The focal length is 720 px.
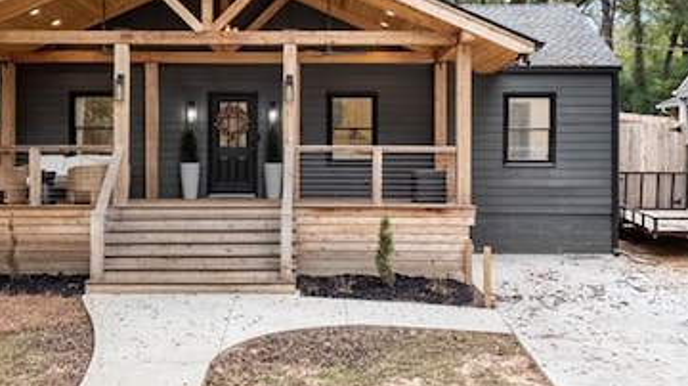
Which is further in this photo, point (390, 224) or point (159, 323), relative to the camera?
point (390, 224)

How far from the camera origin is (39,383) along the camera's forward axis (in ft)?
17.5

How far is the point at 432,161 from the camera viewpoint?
39.0 feet

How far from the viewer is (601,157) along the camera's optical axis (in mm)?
12102

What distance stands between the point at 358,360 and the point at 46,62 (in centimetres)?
792

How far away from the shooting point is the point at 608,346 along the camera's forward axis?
6912mm

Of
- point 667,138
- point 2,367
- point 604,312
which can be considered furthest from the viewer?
point 667,138

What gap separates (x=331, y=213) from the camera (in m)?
9.22

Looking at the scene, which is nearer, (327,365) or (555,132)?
(327,365)

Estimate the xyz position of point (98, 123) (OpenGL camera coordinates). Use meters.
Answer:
(-4.21, 1.19, -12.14)

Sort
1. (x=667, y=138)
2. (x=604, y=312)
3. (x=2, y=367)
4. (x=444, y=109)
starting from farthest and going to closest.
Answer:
1. (x=667, y=138)
2. (x=444, y=109)
3. (x=604, y=312)
4. (x=2, y=367)

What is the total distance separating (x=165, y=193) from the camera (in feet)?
39.8

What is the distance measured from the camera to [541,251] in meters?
12.2

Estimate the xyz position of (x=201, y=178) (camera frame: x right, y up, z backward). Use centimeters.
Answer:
(-243, 25, -1224)

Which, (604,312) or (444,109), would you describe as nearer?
(604,312)

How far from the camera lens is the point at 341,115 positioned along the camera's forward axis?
40.6ft

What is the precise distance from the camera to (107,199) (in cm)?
880

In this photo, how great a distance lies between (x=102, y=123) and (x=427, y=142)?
555 centimetres

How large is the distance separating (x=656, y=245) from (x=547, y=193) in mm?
2559

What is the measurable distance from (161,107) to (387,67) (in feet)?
12.7

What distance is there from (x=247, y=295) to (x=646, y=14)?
29.4 meters

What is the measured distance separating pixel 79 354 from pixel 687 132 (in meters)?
17.3

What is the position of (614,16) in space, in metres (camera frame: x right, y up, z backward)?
(11.83, 7.78, -31.96)
